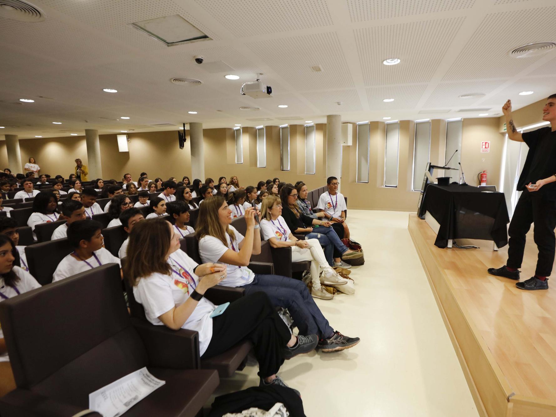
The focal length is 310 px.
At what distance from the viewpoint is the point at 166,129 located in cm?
1293

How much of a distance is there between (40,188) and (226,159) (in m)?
6.11

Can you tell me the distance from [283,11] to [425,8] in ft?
3.92

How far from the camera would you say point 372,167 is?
32.9 ft

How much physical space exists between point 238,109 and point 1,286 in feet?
21.4

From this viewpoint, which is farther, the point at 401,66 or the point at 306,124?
the point at 306,124

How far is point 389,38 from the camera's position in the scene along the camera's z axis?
3167mm

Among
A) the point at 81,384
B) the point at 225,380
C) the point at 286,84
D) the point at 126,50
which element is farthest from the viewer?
the point at 286,84

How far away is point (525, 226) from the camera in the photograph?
9.09 feet

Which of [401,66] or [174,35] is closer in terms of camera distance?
[174,35]

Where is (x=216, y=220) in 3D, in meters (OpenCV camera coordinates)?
(-0.49, 0.09, 2.45)

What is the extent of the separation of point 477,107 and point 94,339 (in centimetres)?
849

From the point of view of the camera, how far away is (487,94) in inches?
228

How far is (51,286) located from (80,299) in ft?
0.50

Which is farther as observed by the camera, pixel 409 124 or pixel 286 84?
pixel 409 124

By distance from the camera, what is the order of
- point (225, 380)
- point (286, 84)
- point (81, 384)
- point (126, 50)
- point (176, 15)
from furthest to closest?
point (286, 84) > point (126, 50) > point (176, 15) > point (225, 380) > point (81, 384)

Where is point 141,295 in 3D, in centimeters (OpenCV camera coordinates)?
(-71, 46, 164)

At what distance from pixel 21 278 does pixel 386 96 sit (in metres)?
6.03

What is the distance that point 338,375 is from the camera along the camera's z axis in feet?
7.30

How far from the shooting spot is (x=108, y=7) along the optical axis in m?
2.59

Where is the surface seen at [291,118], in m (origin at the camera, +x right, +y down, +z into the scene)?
(0.40, -2.67, 9.14)

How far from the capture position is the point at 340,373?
2243 millimetres

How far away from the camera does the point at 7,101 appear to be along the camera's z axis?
6.56 meters
